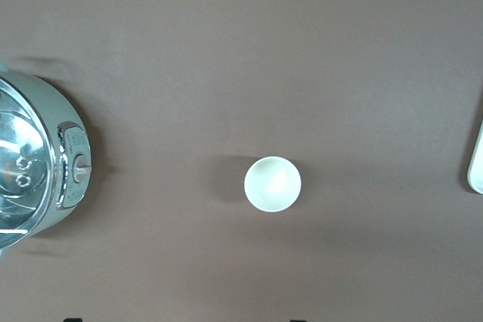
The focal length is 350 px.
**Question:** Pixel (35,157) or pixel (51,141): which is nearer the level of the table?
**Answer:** pixel (35,157)

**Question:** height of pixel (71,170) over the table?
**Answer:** 4.2 inches

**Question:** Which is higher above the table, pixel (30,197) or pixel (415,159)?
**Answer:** pixel (30,197)

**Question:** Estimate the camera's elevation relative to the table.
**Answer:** 22.0 inches

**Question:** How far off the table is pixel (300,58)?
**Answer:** 0.0 inches

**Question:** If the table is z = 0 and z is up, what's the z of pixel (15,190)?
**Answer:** 2.5 inches

